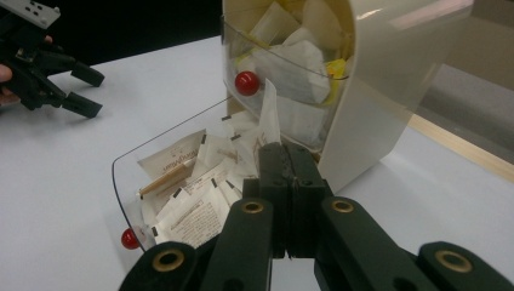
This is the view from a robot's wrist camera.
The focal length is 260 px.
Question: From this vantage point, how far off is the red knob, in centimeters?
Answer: 17.8 cm.

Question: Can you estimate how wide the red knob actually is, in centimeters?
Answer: 1.7 cm.

